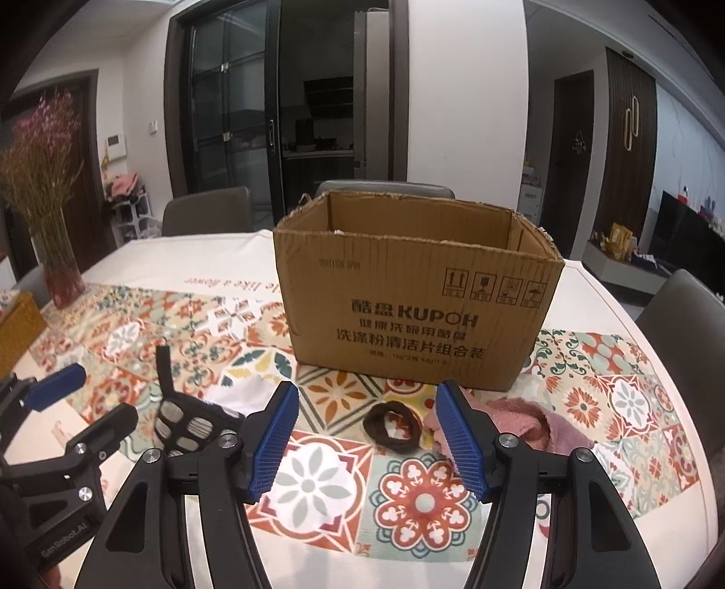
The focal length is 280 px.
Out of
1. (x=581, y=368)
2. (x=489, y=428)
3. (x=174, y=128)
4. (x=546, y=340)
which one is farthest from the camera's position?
(x=174, y=128)

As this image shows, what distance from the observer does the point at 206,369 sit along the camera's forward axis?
0.285 metres

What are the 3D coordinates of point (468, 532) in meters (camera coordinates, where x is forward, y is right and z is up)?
(0.150, 0.075, -0.164)

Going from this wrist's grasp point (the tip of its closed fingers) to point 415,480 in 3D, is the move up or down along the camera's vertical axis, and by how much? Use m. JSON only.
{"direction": "down", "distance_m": 0.098}

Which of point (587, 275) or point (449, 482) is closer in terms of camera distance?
point (449, 482)

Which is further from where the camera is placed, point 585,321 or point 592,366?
point 585,321

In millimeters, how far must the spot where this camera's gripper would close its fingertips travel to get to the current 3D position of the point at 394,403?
115

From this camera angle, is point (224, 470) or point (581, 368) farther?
point (581, 368)

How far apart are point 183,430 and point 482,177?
1476 millimetres

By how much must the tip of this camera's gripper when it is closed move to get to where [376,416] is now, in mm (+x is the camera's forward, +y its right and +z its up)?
(104, 7, -54)

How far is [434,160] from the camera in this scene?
3.947 ft

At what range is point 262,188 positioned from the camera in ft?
5.062

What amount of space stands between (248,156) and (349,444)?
1764 millimetres

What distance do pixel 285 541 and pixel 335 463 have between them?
0.264 ft

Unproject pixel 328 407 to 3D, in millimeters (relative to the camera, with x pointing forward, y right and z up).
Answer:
(253, -36, -90)

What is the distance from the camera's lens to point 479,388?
26.2 centimetres

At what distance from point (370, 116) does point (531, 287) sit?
5.060ft

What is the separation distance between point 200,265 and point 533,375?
63.0cm

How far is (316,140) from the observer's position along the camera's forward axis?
313.5 centimetres

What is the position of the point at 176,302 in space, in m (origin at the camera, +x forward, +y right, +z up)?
(0.403, -0.329, 0.016)

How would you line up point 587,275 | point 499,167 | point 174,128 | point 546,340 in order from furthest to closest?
point 174,128 > point 499,167 > point 587,275 > point 546,340

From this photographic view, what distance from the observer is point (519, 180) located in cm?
116.2

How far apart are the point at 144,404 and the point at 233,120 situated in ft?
5.754

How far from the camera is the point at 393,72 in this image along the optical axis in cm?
97.8

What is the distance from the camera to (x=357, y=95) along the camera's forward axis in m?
1.254

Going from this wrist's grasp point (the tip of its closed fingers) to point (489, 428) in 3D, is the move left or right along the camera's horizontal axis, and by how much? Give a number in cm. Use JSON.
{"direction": "right", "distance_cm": 4.0}

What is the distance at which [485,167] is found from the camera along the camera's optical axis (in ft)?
3.828
